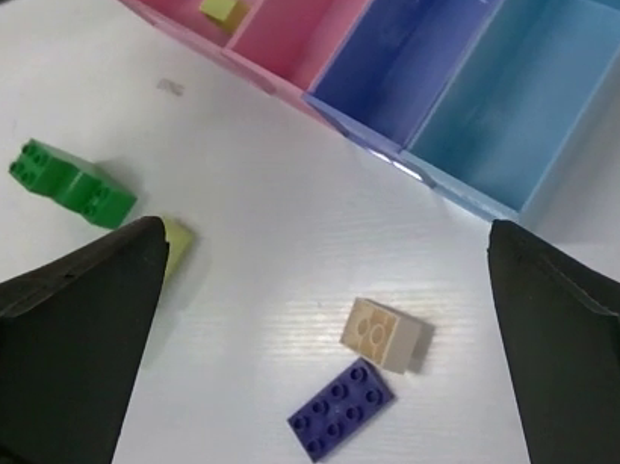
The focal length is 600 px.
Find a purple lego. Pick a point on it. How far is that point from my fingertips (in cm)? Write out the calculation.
Where the fingertips would meet: at (324, 233), depth ≈ 14.9 cm
Purple lego: at (353, 399), depth ≈ 36.6 cm
Forward = object depth - fingertip depth = 36.6 - 14.9 = 21.7 cm
Right of the fingertips ≈ 0.9 cm
Down from the fingertips ≈ 13.1 cm
Distance = √(forward² + right² + down²) = √(21.7² + 0.9² + 13.1²) = 25.4 cm
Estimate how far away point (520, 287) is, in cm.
12.1
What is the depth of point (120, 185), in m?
0.49
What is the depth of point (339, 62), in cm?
37.4
